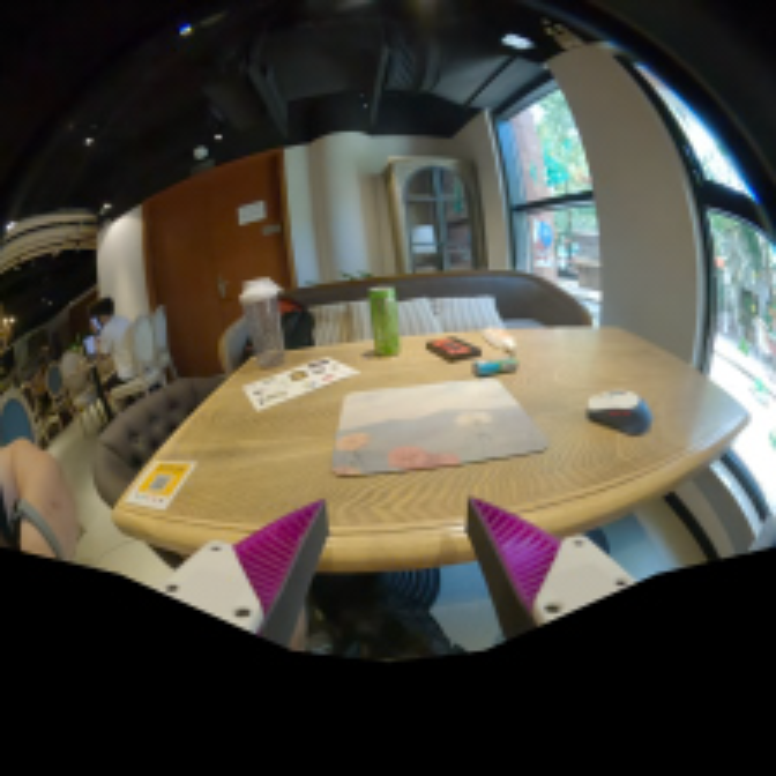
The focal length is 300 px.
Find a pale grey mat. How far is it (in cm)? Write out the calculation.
Pixel: (438, 424)
Edge pixels: (337, 435), (527, 415)
Size in the image = √((527 - 337)² + (435 - 415)²) = 191 px
Real size ≈ 26.4 cm
Depth = focal length · real size / size in the image = 300 · 26.4 / 191 = 41.5 cm
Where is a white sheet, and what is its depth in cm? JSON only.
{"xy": [299, 382], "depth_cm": 59.8}
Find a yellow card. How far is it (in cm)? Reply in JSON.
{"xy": [161, 479], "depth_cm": 32.6}
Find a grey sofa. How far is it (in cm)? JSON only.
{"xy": [417, 303], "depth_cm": 155.5}
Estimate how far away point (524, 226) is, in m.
2.135
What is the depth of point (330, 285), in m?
1.729
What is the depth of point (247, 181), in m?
2.525
